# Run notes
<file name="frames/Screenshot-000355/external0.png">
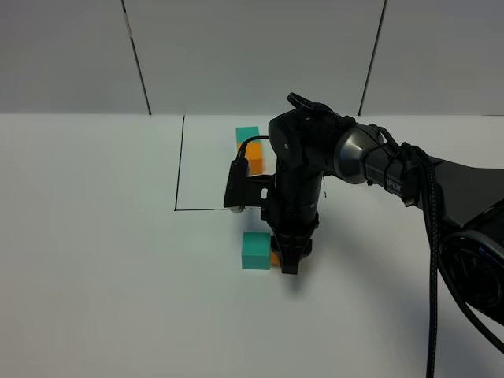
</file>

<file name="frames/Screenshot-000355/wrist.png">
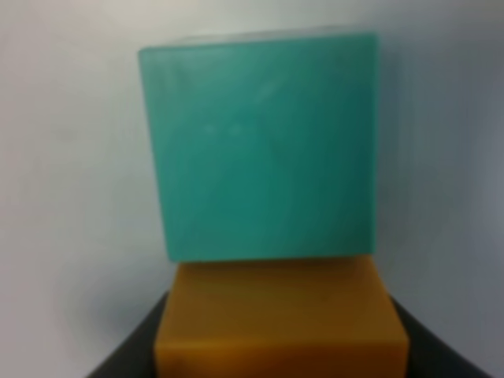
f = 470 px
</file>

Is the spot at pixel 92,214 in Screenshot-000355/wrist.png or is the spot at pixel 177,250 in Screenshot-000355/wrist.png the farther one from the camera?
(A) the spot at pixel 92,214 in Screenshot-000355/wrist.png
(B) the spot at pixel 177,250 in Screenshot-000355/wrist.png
A
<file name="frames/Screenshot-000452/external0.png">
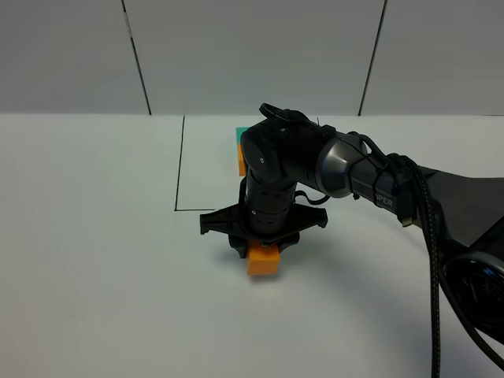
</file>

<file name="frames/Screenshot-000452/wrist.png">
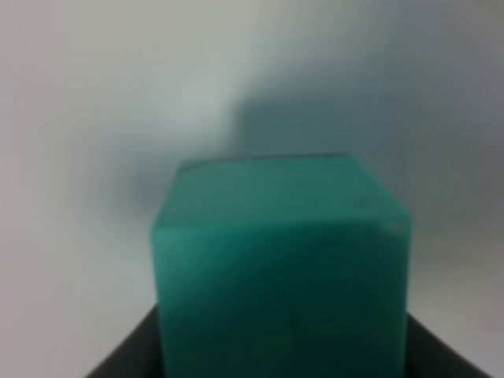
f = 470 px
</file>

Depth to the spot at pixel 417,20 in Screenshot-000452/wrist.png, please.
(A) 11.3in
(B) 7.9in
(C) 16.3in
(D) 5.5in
D
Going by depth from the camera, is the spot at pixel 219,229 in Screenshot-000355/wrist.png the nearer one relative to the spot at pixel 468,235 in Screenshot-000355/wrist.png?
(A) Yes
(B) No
A
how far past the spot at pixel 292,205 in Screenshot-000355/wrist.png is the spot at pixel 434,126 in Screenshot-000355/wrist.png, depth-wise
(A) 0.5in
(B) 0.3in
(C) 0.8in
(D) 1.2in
D
